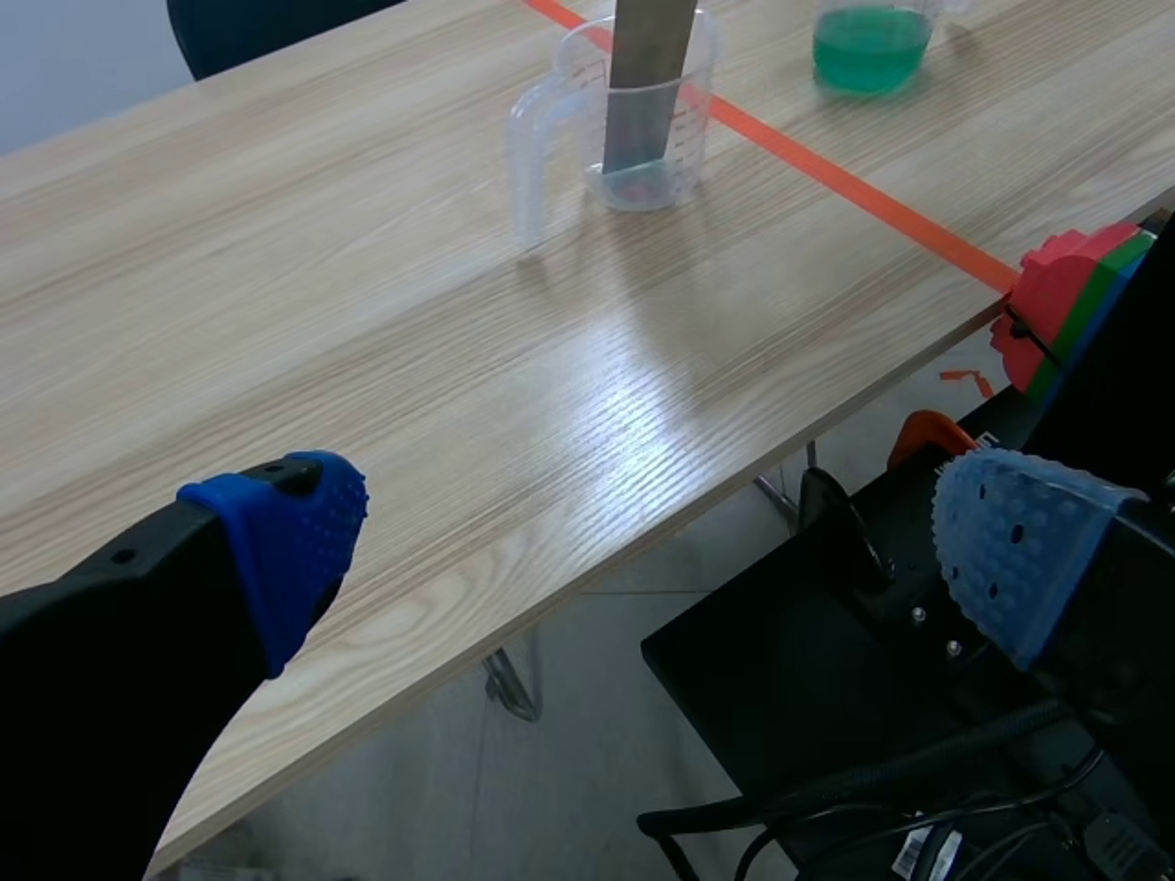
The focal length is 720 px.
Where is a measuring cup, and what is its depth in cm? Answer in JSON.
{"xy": [637, 136], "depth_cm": 39.8}
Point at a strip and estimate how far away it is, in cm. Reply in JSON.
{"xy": [801, 156], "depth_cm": 46.1}
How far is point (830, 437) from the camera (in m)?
1.16
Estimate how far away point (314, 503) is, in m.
0.10
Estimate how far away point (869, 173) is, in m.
0.45
